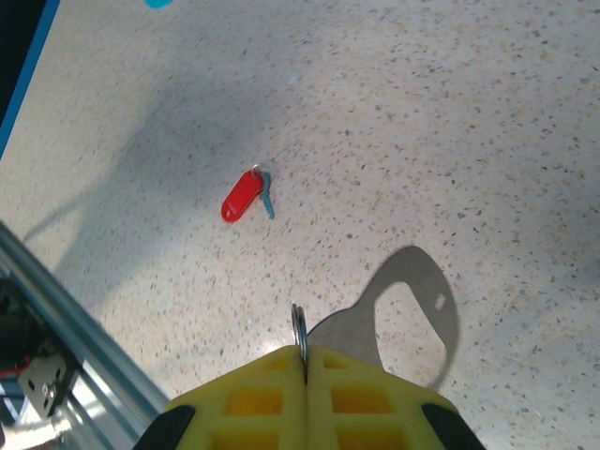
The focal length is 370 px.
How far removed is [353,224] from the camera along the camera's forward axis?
0.248 meters

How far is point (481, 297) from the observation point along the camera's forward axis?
204 millimetres

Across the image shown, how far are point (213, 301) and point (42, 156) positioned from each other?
0.359 m

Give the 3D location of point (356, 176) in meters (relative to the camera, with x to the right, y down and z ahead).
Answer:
(0.038, -0.036, 0.253)

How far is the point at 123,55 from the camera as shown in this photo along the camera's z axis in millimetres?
420

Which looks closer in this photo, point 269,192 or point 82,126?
point 269,192

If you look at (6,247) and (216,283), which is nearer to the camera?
(216,283)

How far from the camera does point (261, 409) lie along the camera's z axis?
7.3cm

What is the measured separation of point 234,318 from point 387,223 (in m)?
0.138

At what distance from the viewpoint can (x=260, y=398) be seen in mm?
72

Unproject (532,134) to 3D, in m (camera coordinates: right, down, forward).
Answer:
(0.130, -0.053, 0.204)

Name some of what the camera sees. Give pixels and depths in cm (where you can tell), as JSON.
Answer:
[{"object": "key", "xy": [242, 195], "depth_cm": 29.3}, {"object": "keyring", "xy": [412, 309]}]

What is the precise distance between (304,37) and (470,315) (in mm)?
239

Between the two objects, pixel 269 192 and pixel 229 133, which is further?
pixel 229 133

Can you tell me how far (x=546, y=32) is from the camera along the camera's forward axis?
0.683 ft

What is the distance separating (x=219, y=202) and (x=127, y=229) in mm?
121

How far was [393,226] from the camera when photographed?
0.771 feet

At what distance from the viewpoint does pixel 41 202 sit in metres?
0.461
